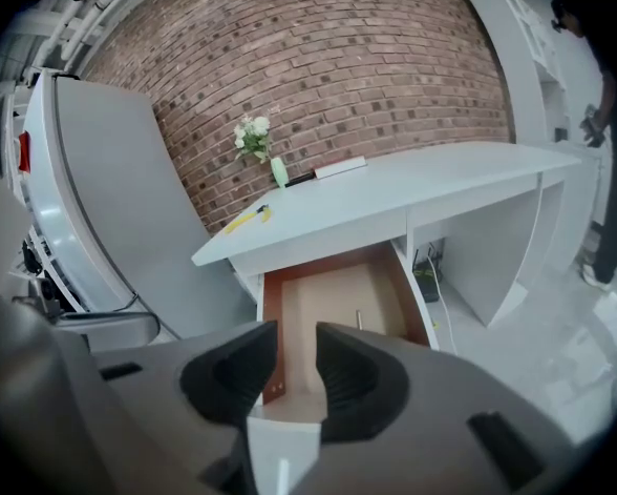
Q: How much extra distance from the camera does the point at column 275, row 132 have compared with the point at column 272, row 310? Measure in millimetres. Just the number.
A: 260
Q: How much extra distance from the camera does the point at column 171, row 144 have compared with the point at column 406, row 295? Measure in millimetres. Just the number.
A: 292
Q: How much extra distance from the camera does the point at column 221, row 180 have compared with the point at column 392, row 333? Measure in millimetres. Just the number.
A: 389
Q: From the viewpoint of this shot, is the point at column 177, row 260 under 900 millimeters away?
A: yes
